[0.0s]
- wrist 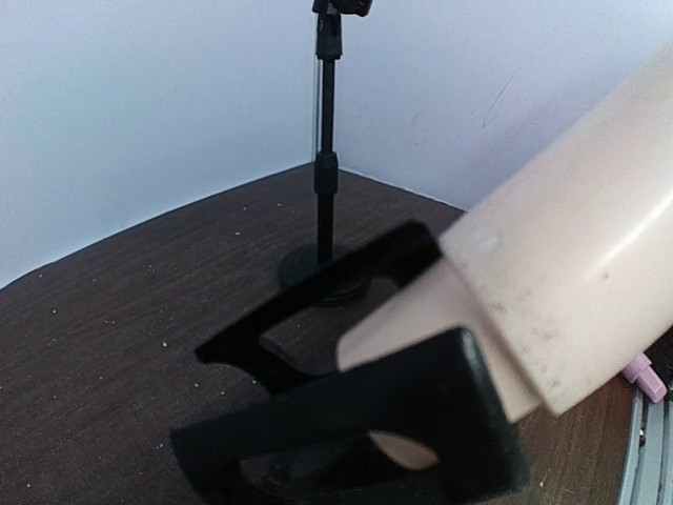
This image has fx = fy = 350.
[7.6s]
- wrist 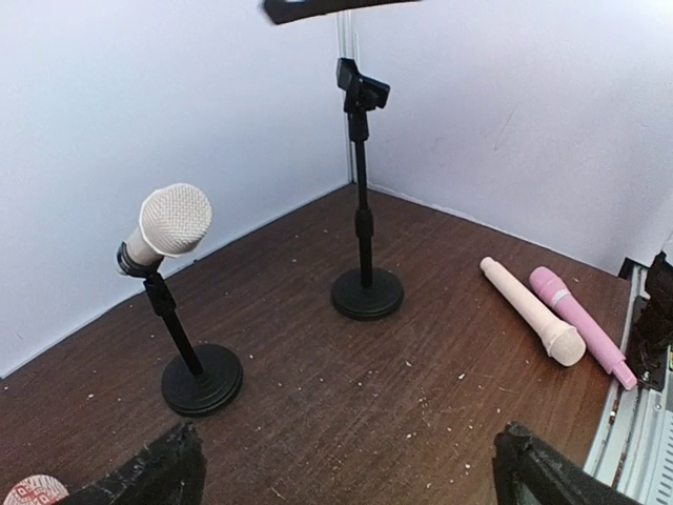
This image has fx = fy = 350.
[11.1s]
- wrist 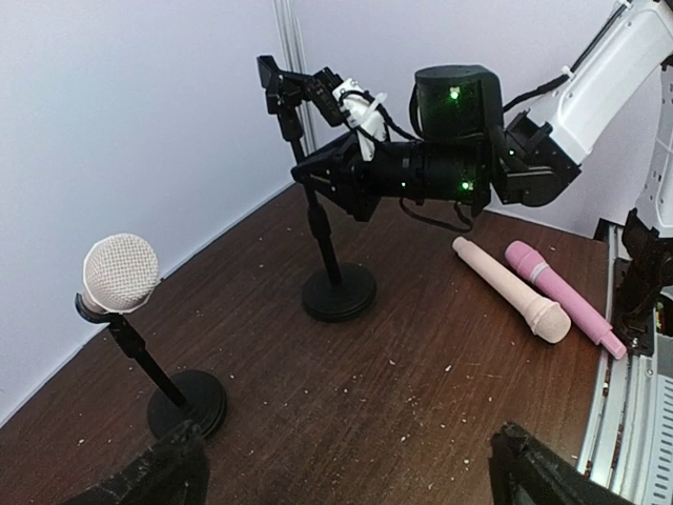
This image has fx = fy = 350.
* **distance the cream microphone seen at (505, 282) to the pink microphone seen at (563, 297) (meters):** 0.09
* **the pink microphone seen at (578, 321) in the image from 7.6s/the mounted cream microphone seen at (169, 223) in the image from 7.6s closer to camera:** mounted cream microphone
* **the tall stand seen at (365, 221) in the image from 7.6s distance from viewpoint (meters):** 0.45
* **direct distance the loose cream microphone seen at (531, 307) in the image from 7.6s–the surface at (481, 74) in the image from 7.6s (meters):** 0.47
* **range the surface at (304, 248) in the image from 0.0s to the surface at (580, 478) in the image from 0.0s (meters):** 0.39
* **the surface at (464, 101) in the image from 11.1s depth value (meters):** 0.25
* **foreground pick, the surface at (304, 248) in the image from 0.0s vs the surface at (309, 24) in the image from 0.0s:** surface at (304, 248) in the image from 0.0s
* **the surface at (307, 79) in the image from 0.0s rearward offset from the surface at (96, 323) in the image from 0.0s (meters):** 0.40
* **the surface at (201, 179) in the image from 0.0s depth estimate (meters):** 0.62
